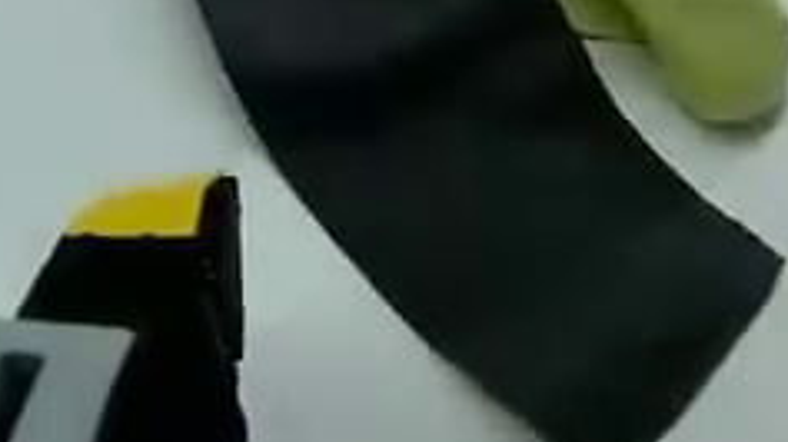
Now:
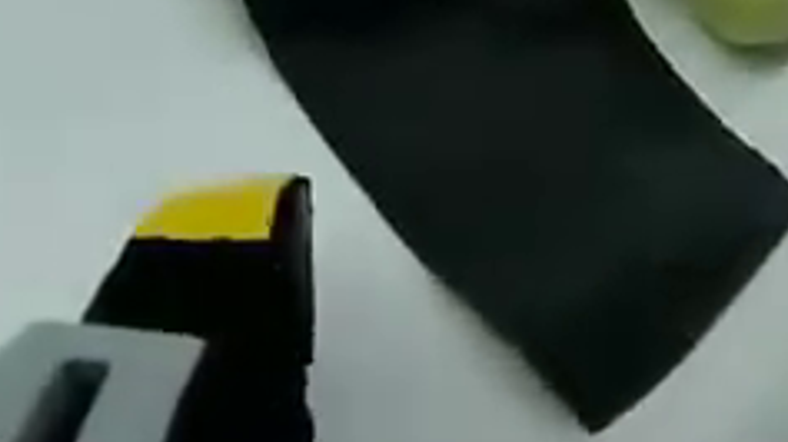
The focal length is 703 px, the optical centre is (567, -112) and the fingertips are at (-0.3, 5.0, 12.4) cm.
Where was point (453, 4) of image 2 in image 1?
[438, 103]
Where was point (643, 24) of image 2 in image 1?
[621, 107]
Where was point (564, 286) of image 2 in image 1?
[560, 364]
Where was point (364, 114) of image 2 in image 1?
[362, 208]
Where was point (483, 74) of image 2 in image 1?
[472, 165]
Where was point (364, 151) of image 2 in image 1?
[364, 242]
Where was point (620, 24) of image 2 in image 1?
[599, 110]
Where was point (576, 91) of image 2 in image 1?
[560, 178]
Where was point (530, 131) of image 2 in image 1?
[519, 217]
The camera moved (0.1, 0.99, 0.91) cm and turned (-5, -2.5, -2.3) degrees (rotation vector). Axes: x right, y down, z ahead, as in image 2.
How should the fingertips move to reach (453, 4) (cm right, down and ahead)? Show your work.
Same point in image 1: (438, 103)
Lens distortion: too large to triangulate
Depth by eye: about 18.2 cm
Right of the camera = (x - centre x) * depth / focal length = (453 - 567) * 18.2 / 703 = -3.0 cm
Down from the camera = (y - centre y) * depth / focal length = (4 - (-112)) * 18.2 / 703 = 3.0 cm
Offset = (right, down, depth) - fingertips = (-3.0, 3.0, 18.2) - (-0.3, 5.0, 12.4) = (-2.7, -2.0, 5.8) cm
Between the fingers? no
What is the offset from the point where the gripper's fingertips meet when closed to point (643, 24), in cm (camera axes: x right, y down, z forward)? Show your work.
Same point in image 1: (621, 107)
Lens distortion: too large to triangulate
Depth by eye: about 20.8 cm
Right of the camera = (x - centre x) * depth / focal length = (643 - 567) * 20.8 / 703 = 2.2 cm
Down from the camera = (y - centre y) * depth / focal length = (24 - (-112)) * 20.8 / 703 = 4.0 cm
Offset = (right, down, depth) - fingertips = (2.2, 4.0, 20.8) - (-0.3, 5.0, 12.4) = (2.5, -1.0, 8.4) cm
Between the fingers? no
